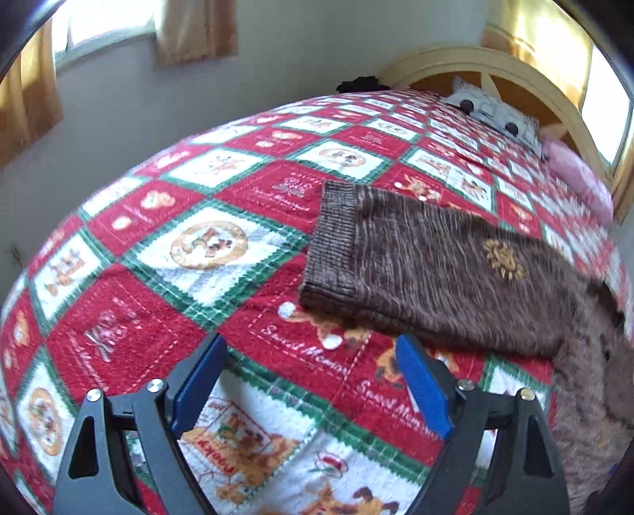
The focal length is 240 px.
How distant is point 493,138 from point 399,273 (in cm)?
93.4

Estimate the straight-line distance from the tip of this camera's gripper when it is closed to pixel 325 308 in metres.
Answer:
0.02

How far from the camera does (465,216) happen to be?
21.2 cm

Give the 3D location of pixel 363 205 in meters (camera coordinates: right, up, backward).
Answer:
(0.045, 0.053, -0.195)

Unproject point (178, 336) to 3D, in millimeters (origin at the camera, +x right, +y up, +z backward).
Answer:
(-74, -38, -120)

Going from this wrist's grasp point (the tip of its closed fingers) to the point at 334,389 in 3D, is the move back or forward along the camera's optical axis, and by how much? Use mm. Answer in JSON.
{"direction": "back", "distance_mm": 20}

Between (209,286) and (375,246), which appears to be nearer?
(209,286)

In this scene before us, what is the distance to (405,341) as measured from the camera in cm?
10.5

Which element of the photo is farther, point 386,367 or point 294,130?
point 294,130

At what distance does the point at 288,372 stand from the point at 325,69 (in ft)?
6.54

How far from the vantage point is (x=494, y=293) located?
0.515 ft

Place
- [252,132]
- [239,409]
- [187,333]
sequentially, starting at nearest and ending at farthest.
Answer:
[239,409] → [187,333] → [252,132]

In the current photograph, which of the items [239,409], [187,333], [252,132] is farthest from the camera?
[252,132]

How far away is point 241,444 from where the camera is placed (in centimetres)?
8.9

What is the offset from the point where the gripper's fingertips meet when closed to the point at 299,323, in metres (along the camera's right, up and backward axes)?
(-0.005, 0.005, -0.003)

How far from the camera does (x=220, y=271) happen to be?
0.15 metres

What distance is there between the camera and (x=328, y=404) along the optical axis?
10.5cm

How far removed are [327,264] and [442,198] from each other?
181 millimetres

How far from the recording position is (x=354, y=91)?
1.09m

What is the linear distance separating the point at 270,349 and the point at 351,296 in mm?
53

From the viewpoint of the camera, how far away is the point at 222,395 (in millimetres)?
104

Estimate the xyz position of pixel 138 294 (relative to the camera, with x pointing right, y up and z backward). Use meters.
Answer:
(-0.113, -0.016, -0.131)

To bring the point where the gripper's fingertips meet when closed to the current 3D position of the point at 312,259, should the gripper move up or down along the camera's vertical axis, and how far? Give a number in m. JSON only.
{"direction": "up", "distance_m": 0.041}

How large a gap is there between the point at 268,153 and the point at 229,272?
175mm

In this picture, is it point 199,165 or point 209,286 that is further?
point 199,165

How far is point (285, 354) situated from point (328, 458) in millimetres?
59

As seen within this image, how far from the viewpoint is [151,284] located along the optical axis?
0.450 ft
